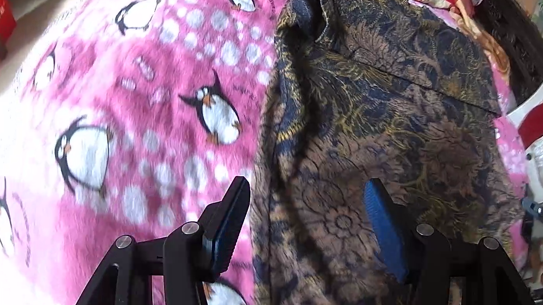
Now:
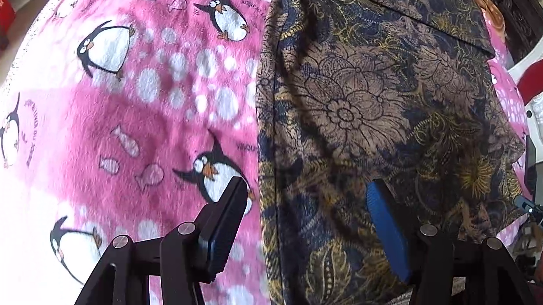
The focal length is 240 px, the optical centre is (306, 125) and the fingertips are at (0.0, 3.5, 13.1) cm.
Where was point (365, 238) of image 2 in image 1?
out of view
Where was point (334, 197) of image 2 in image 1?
out of view
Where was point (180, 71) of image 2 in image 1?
[167, 185]
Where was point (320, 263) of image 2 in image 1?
out of view
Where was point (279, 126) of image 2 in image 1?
[274, 247]
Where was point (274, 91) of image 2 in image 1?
[269, 210]
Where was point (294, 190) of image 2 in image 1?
[288, 304]
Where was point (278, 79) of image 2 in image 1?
[273, 196]
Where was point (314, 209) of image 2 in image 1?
out of view
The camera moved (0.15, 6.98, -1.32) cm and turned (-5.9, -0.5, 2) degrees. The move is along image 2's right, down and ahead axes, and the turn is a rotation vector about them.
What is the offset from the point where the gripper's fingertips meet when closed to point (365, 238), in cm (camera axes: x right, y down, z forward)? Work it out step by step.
Match in image 1: out of view, so can't triangulate
Depth by eye ≈ 17.2 cm
Right of the camera ≈ 4.7 cm
Down from the camera ≈ 9.0 cm
Offset = (right, down, depth) - fingertips = (4.7, 9.0, 17.2) - (0.0, 3.5, 13.1) = (4.7, 5.5, 4.1) cm
Is that point where the fingertips would close? no
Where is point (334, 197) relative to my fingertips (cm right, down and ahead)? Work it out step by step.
Match in image 1: out of view, so can't triangulate
Depth by eye ≈ 17.4 cm
Right of the camera ≈ 2.1 cm
Down from the camera ≈ 5.4 cm
Offset = (right, down, depth) - fingertips = (2.1, 5.4, 17.4) - (0.0, 3.5, 13.1) = (2.1, 1.9, 4.3) cm
Is that point where the fingertips would close? no
